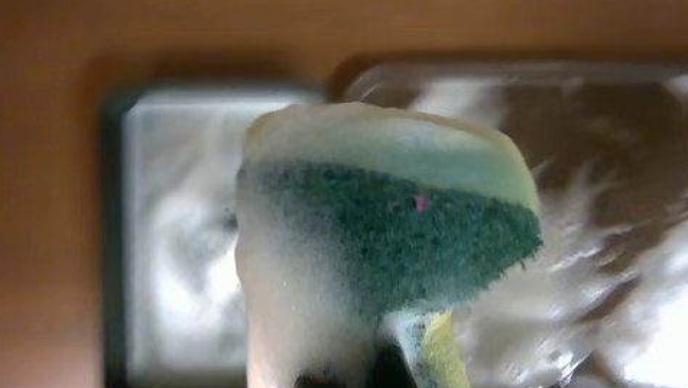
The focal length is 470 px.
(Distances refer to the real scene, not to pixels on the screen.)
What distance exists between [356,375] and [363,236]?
0.075ft

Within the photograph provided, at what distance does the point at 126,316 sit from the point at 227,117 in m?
0.190

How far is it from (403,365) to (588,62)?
0.399m

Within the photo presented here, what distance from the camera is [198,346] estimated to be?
1.343 feet

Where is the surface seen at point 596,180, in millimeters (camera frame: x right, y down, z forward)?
(217, -12, 394)

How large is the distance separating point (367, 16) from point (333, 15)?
0.030 metres

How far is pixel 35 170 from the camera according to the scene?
41.3cm

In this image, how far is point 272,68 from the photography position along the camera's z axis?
40.3 cm

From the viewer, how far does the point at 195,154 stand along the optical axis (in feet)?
1.324

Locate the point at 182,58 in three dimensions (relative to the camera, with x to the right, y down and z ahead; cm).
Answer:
(-13.8, -11.6, 40.5)

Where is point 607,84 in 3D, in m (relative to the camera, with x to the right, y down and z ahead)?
(0.227, -0.094, 0.391)

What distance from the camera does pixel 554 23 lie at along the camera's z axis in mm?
394

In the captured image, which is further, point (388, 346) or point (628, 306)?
point (628, 306)

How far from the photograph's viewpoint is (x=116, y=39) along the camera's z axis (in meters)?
0.407

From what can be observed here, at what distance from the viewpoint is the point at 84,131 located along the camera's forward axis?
1.347 feet

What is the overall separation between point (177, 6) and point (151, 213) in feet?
0.588

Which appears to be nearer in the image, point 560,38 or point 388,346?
point 388,346

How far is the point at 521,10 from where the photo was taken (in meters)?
0.395

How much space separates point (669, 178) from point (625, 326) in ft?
0.438

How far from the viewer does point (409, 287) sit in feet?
0.270
